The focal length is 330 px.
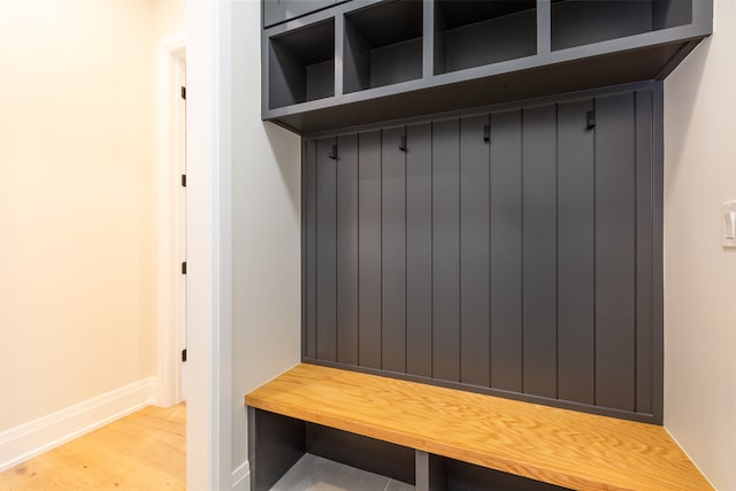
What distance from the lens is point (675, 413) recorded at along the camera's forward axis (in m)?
1.16

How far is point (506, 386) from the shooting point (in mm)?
1473

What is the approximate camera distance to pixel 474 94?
4.49ft

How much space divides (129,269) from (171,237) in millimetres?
321

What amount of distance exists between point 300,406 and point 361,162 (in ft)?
3.91

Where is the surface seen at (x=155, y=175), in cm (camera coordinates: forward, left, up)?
(231, 147, 49)

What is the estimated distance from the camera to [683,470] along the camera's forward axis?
1014 mm

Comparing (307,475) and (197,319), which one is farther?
(307,475)

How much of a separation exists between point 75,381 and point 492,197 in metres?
2.50

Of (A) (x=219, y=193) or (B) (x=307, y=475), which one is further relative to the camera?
(B) (x=307, y=475)

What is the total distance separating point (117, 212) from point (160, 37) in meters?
1.23

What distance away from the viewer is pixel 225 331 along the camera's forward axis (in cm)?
136

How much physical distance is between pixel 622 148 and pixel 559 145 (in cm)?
22

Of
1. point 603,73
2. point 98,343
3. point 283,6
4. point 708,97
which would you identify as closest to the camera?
point 708,97

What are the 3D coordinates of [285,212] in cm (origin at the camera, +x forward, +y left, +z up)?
(175, 43, 17)

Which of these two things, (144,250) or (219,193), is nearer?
(219,193)

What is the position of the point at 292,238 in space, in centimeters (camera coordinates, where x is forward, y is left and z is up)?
(181, 41, 4)

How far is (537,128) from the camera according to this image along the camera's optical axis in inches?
56.0

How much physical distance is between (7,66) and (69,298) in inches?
48.0

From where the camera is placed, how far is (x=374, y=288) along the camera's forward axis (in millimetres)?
1745

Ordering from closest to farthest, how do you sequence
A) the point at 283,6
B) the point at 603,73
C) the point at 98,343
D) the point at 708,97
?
the point at 708,97 < the point at 603,73 < the point at 283,6 < the point at 98,343

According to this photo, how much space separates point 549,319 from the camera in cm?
141

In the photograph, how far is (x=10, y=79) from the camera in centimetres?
166
